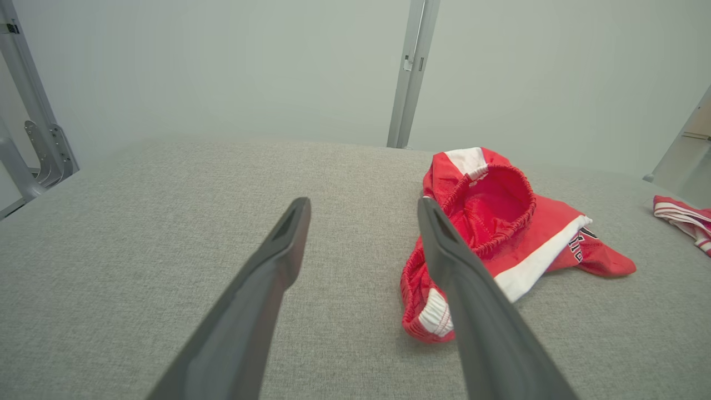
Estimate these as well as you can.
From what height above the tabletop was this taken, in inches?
Approximately 7.9 inches
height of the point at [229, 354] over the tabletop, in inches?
Approximately 5.4 inches
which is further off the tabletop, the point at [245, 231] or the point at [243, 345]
The point at [243, 345]
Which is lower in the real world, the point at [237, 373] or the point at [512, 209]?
The point at [512, 209]
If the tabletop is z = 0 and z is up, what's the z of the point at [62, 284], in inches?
Approximately 0.0 inches
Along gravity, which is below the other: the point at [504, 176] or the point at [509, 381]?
The point at [504, 176]
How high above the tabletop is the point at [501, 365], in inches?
Approximately 5.7 inches
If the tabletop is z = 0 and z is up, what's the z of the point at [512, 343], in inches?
Approximately 5.8 inches
